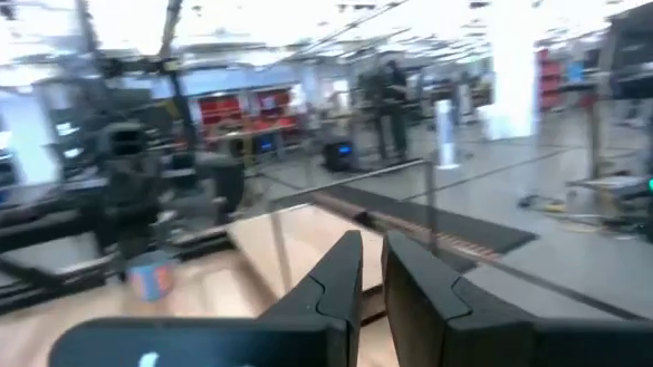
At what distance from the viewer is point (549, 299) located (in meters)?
1.671

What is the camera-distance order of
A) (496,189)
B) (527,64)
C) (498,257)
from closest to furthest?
(498,257) < (496,189) < (527,64)

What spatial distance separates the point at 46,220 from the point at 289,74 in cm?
402.8

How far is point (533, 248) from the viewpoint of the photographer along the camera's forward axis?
85.56 inches

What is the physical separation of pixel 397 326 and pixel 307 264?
45.7 cm

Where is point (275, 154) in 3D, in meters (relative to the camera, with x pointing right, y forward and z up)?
(-0.686, 4.909, 0.391)

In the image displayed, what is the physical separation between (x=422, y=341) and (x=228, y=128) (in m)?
4.803

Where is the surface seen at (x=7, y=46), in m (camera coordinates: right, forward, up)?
(-2.966, 3.436, 1.277)

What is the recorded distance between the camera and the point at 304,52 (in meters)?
4.668

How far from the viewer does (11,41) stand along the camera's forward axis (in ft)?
11.254

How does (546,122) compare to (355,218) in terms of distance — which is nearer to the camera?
(355,218)

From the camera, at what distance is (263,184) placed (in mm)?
4371

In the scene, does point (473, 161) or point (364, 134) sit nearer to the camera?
point (473, 161)

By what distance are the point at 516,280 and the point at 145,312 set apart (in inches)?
73.25

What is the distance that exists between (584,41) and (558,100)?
698 mm

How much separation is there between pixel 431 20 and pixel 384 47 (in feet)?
2.163

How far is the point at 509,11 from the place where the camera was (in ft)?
13.869

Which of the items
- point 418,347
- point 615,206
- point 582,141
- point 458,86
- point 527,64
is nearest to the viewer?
point 418,347

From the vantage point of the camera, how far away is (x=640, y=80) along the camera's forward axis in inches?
87.50

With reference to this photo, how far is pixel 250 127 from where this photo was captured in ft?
15.450

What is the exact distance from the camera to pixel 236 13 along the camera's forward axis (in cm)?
440.3

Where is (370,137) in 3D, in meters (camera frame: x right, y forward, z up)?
(0.596, 4.910, 0.621)

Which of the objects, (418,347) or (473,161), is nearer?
(418,347)
